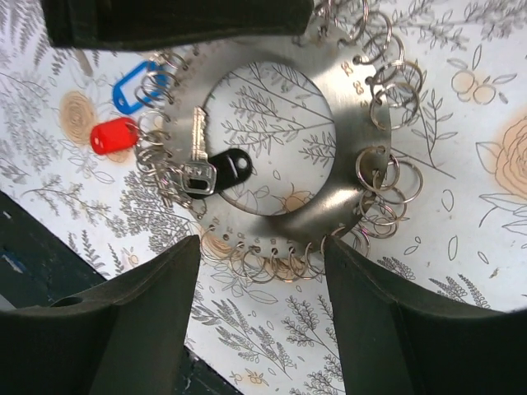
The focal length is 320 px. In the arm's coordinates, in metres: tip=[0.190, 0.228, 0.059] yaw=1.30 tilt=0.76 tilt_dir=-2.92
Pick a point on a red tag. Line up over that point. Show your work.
Red tag: pixel (112, 136)
Spot straight below the gripper: (294, 217)
Gap right in the picture ≈ -0.131 m
Gap up in the picture ≈ 0.047 m
Picture right, in the arm's axes = (cos(yaw), sin(yaw)) = (cos(1.30), sin(1.30)) = (0.267, 0.964)
Picture up, in the arm's axes = (-sin(yaw), cos(yaw)) = (-0.964, 0.267)
Move = gap right × picture right + gap up × picture up = -0.131 × (0.267, 0.964) + 0.047 × (-0.964, 0.267) = (-0.080, -0.114) m
Goal = tip + move = (0.190, 0.228) + (-0.080, -0.114) = (0.110, 0.114) m
Length of the move = √((-0.080)² + (-0.114)²) = 0.139 m
Lined up to begin with (within 0.02 m)? 0.139 ≥ 0.02, so no
